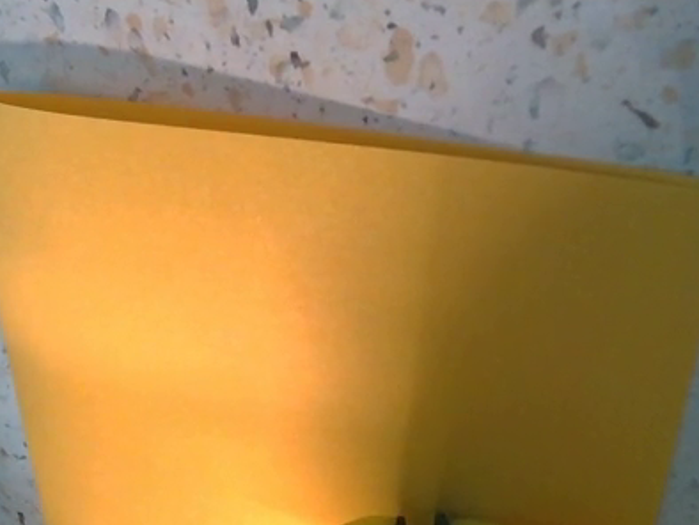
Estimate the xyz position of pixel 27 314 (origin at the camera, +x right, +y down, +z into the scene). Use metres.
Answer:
(-0.050, 0.008, 0.112)

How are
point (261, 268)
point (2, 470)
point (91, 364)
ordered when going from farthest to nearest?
point (2, 470)
point (91, 364)
point (261, 268)

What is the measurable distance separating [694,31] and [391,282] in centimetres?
4.0

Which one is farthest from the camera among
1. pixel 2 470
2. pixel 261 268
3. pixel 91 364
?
pixel 2 470

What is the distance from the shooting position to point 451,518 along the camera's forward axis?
0.285 ft

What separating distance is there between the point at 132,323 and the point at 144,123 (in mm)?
29

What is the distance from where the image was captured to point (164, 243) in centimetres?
9.3

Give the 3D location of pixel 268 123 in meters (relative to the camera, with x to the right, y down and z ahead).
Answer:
(-0.009, -0.016, 0.084)

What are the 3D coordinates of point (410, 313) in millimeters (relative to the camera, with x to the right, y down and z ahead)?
(7, 6, 80)

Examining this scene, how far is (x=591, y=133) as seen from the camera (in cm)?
6.7

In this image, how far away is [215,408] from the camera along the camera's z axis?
0.326 feet

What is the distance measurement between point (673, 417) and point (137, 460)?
3.17 inches

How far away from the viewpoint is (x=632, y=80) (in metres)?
0.06

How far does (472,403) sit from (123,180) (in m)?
0.05

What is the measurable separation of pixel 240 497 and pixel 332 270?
4.2 centimetres

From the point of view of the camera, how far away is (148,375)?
0.10m

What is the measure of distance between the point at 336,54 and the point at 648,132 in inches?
1.36

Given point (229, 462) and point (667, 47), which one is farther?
point (229, 462)

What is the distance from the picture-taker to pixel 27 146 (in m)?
0.10

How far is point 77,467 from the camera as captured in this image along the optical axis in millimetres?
120

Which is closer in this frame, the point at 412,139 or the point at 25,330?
the point at 412,139

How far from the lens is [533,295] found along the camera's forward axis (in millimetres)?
73
